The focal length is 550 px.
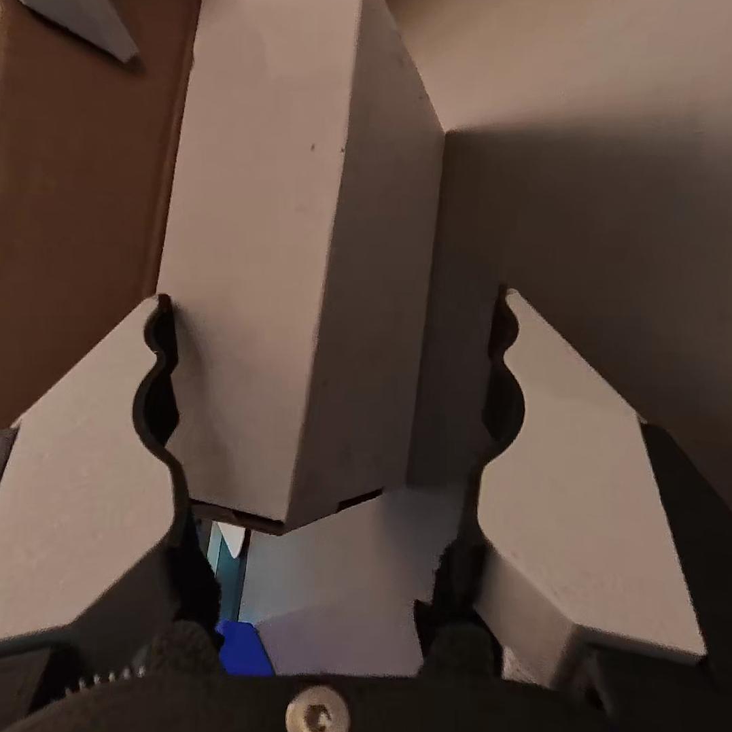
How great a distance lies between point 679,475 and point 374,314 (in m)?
0.10

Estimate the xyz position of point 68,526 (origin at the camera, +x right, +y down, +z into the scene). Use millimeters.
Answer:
(-40, 21, 72)

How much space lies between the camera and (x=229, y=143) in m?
0.15

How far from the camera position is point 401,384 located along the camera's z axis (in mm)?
203

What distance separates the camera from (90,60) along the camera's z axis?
0.14m

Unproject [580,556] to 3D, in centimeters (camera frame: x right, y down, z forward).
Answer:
(2.6, 2.3, 7.1)

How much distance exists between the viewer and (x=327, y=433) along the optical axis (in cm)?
14.6

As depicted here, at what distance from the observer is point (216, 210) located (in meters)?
0.15

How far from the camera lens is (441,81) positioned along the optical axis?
24.6 centimetres

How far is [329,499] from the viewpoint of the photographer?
15.2 cm

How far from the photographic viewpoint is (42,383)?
0.14m

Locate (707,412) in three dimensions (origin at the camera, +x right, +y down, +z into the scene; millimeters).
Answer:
(71, 9, 119)

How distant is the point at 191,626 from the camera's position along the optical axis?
0.06 m
